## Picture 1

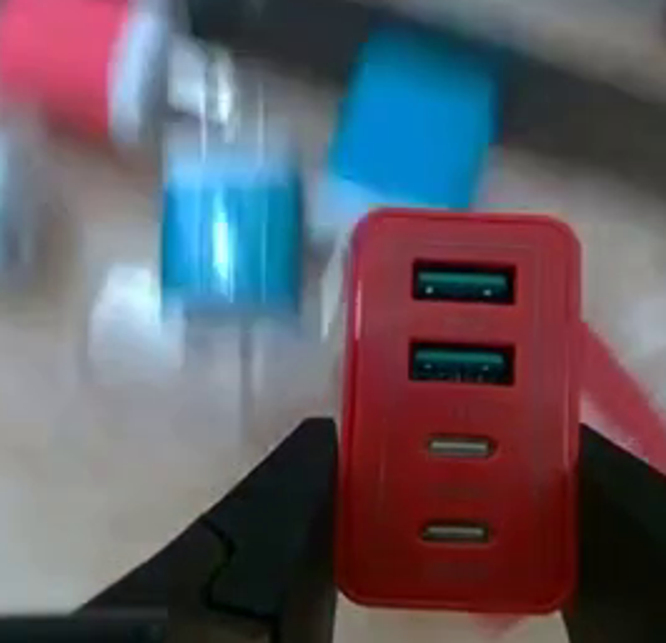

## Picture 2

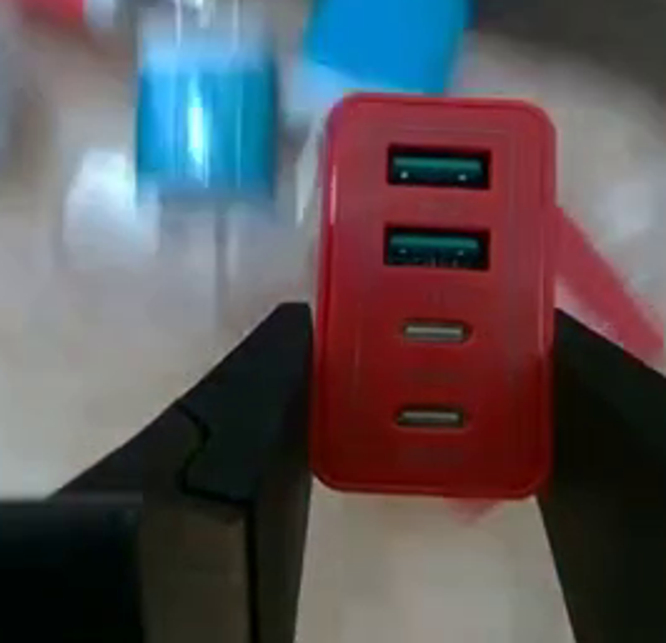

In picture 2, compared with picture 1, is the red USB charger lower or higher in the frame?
higher
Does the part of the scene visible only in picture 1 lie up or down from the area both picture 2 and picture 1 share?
up
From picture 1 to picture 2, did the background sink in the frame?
no
